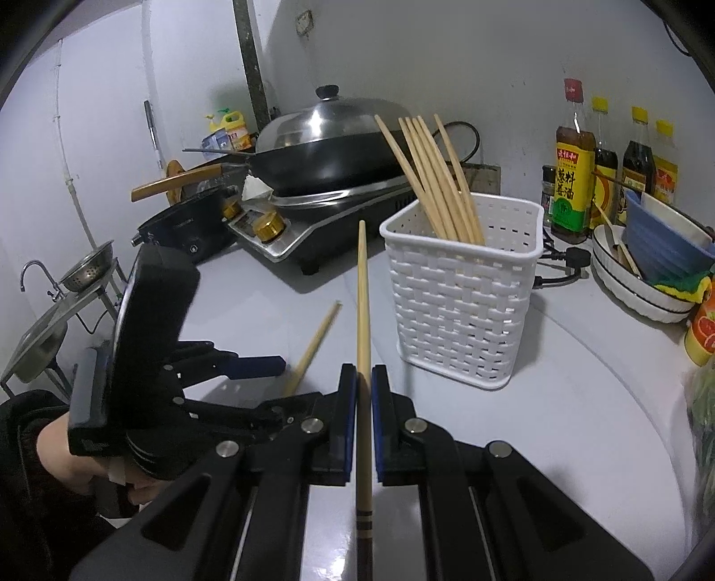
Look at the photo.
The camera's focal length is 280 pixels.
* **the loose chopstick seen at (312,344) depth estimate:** 26.0 centimeters
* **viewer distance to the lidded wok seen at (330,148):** 31.8 centimeters
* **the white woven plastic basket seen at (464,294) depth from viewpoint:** 15.3 centimeters
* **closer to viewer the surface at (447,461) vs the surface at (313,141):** The surface at (447,461)
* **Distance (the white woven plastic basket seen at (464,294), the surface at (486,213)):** 9.6 centimeters
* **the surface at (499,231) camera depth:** 20.5 centimeters
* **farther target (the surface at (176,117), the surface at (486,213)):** The surface at (176,117)
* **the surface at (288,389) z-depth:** 22.0 centimeters
